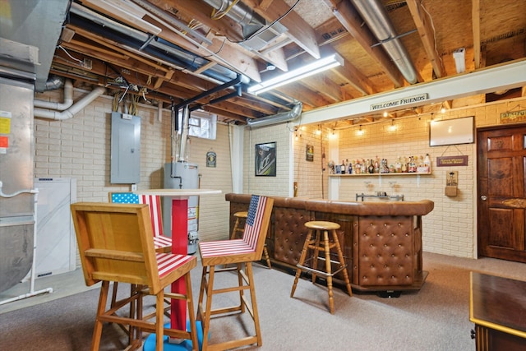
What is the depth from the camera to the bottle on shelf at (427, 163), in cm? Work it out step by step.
Opposite edges: (426, 153), (428, 173)
Actual span parallel to the image plane ~ 37.9 cm
Span in pixels = sqrt((428 - 426)**2 + (173 - 153)**2) = 20 px
Focal length ~ 240 px
Depth = focal length * actual span / span in pixels = 240 * 37.9 / 20 = 454.8 cm
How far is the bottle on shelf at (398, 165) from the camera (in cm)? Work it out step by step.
Opposite edges: (398, 156), (398, 173)
Actual span parallel to the image plane ~ 33.4 cm
Span in pixels = 173 - 156 = 17 px
Depth = focal length * actual span / span in pixels = 240 * 33.4 / 17 = 471.5 cm
